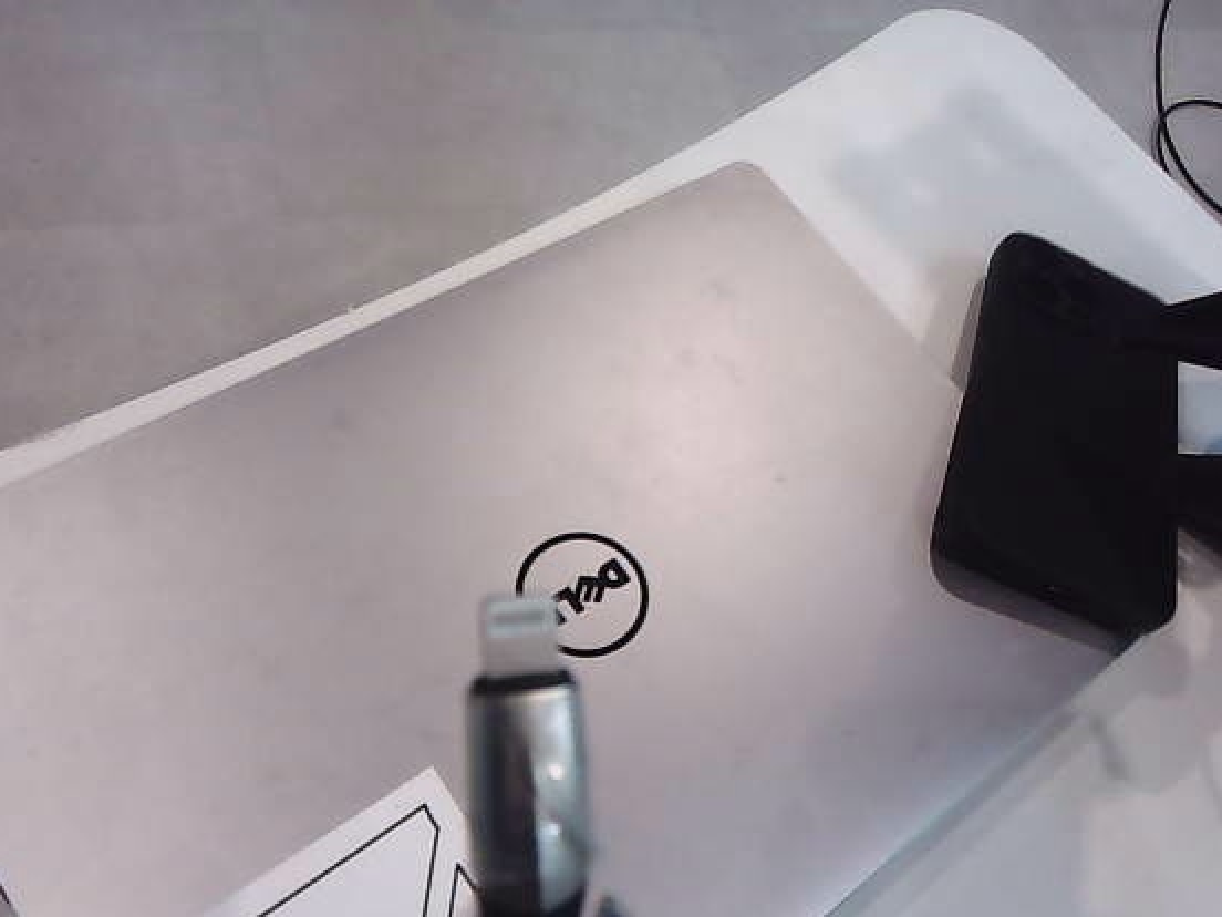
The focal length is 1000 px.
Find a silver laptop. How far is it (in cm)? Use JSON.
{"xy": [198, 636], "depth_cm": 27.5}
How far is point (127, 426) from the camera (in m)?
0.303
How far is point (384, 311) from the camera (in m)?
0.341
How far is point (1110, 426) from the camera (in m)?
0.371
